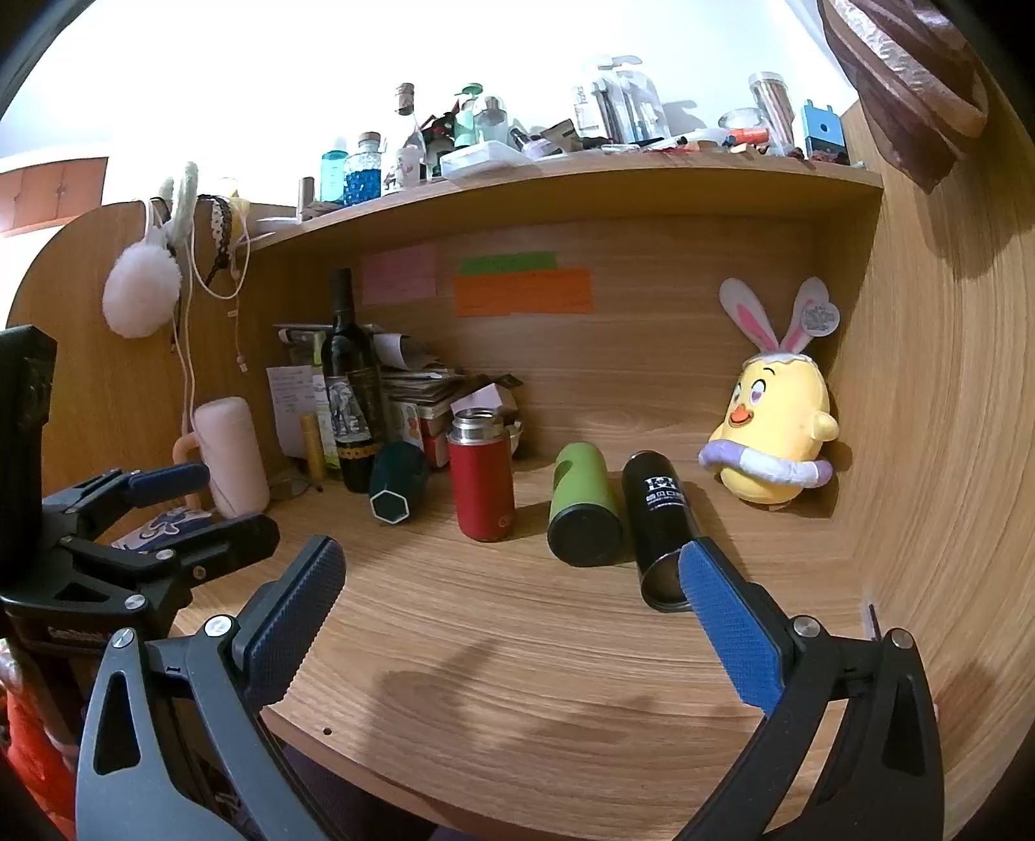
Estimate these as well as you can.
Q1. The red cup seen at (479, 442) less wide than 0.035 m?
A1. no

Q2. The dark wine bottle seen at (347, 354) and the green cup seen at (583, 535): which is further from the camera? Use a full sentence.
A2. Of the dark wine bottle seen at (347, 354) and the green cup seen at (583, 535), the one with the larger depth is the dark wine bottle.

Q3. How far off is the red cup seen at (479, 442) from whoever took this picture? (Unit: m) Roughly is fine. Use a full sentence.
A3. Relative to the camera, the red cup seen at (479, 442) sits at a depth of 0.37 m.

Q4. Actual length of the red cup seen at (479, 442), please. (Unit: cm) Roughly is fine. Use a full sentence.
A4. The longest side of the red cup seen at (479, 442) is approximately 13 cm.

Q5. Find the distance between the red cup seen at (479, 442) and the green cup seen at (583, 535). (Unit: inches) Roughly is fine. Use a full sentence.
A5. The Euclidean distance from the red cup seen at (479, 442) to the green cup seen at (583, 535) measures 5 in.

